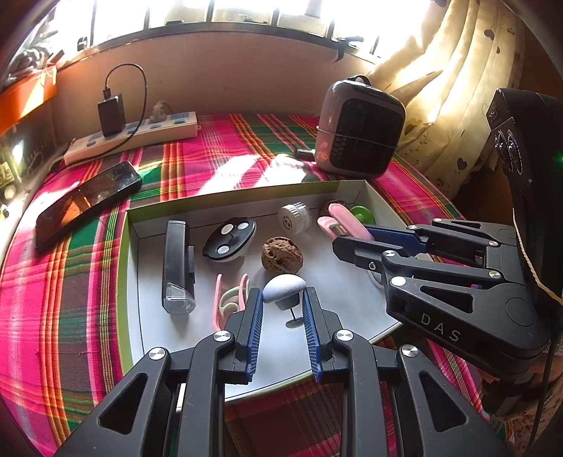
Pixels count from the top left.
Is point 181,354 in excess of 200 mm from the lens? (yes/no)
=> No.
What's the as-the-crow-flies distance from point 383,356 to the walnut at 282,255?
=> About 99 mm.
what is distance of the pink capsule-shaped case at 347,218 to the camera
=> About 150 mm.
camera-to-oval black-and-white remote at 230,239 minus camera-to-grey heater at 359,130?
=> About -72 mm.
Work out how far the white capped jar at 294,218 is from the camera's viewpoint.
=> About 179 mm.
